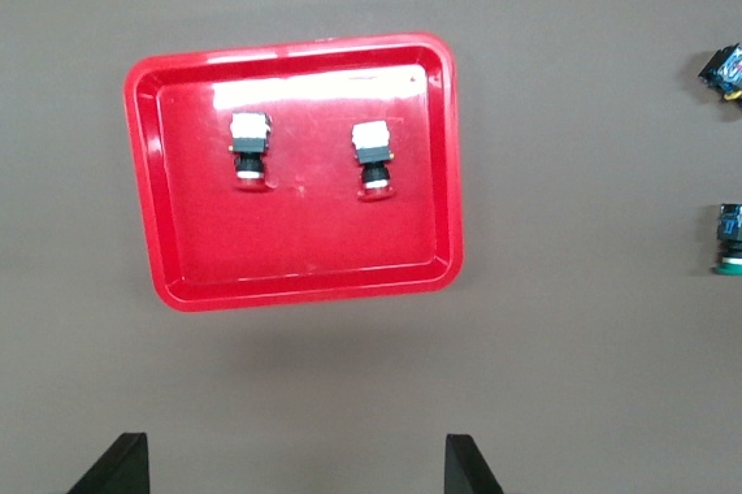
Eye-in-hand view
**Grasp planning: width of the red tray @ [302, 239]?**
Probably around 12.9in.

